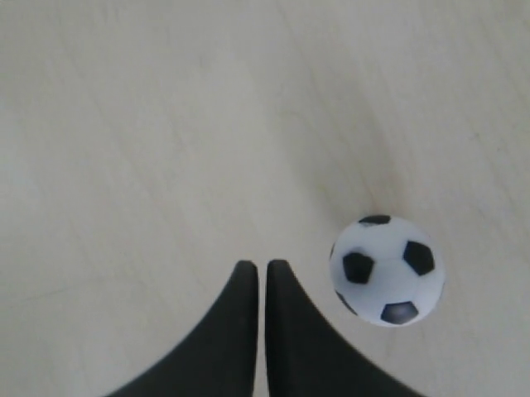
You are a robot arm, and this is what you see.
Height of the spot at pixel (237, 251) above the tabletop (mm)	0
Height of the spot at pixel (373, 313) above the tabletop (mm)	33
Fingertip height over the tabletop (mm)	38
